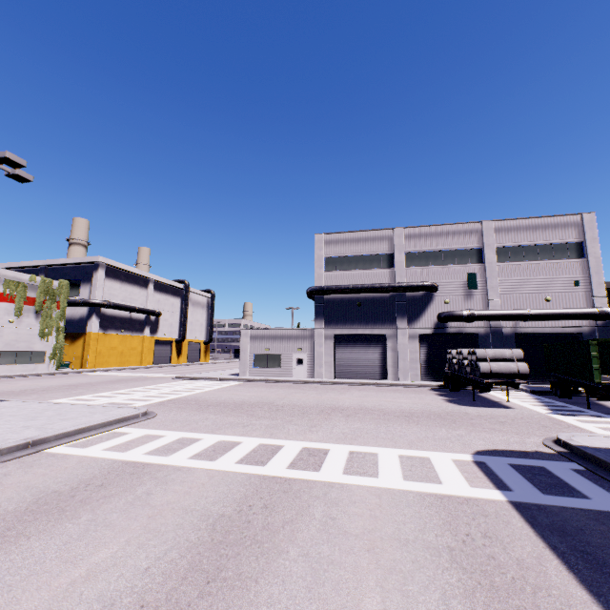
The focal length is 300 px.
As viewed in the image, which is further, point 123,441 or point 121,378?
point 121,378

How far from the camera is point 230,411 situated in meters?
14.8

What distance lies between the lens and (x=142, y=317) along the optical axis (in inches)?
2039

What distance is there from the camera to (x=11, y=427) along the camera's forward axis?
10305 mm

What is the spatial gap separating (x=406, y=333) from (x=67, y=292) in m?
41.1

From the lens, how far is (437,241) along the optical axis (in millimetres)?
29562

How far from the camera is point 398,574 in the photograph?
13.2 ft

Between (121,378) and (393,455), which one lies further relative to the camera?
(121,378)

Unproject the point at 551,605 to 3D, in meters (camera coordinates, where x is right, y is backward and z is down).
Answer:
(2.87, -3.55, 3.50)

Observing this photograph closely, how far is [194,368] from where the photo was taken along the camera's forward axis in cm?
4994

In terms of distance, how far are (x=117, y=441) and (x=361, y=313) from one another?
78.0ft

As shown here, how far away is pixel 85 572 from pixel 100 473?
3.80m

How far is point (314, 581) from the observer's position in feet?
12.7

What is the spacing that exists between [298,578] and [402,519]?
2.28 meters

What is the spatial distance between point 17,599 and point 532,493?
864cm

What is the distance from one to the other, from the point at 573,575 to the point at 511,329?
27.3 m

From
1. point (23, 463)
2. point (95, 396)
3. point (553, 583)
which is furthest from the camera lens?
point (95, 396)

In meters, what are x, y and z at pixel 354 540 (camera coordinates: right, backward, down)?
(0.76, -4.73, 3.66)

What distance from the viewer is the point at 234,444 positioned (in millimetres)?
9539

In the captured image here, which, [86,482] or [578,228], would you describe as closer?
[86,482]

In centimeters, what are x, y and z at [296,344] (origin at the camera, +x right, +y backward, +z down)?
(-83, -3120, 405)

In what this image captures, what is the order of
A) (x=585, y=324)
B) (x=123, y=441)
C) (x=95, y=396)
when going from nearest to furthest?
(x=123, y=441), (x=95, y=396), (x=585, y=324)

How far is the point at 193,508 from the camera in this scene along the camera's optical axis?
5.66 metres
